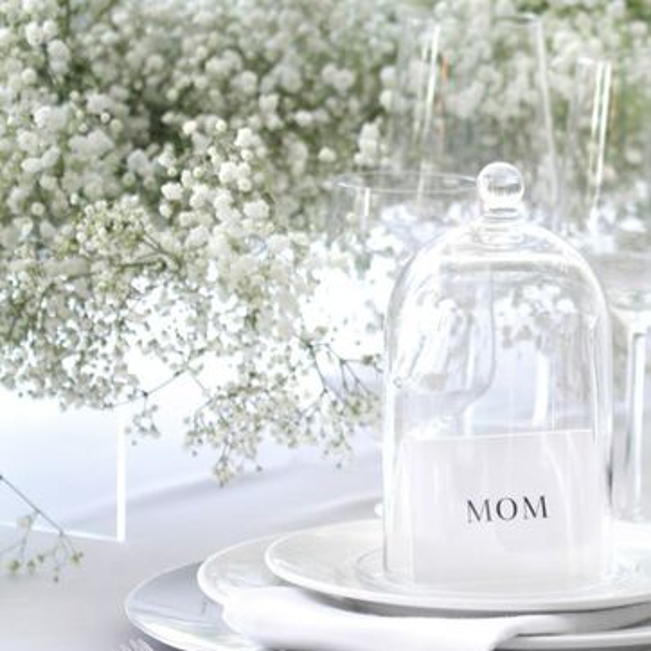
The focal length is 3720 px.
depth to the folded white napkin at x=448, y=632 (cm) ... 148.8
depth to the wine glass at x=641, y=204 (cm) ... 185.2
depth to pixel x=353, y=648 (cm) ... 150.0
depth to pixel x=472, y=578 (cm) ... 157.0
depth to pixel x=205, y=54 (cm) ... 193.0
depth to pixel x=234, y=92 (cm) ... 194.6
